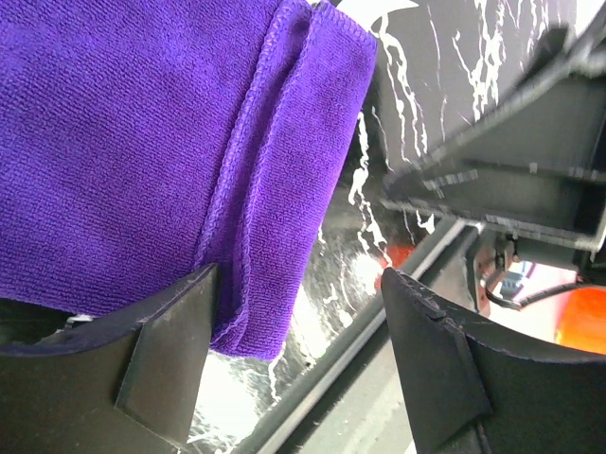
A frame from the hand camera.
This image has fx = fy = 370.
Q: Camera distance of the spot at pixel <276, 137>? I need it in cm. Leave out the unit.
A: 15.2
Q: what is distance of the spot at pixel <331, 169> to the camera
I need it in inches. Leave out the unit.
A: 6.7
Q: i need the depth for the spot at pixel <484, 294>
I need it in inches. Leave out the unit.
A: 14.0
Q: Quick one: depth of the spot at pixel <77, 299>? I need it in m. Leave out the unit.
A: 0.118
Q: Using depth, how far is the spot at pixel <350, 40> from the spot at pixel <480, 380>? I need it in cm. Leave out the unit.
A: 15.1
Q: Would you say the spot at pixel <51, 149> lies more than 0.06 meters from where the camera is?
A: Yes
